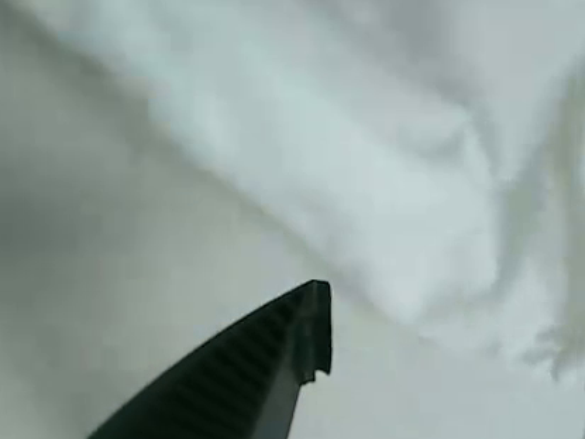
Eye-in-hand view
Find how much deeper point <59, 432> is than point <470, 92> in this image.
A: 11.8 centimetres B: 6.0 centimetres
B
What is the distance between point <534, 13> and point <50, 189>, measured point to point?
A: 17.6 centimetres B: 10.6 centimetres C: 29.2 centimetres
A
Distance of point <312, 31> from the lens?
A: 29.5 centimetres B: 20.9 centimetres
B
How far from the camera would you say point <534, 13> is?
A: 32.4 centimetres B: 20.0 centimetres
B
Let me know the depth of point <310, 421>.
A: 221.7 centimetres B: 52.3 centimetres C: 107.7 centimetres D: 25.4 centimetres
D
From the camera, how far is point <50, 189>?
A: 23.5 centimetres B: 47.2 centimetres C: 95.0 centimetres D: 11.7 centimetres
A
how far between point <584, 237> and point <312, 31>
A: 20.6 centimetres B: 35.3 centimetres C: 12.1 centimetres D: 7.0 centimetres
C
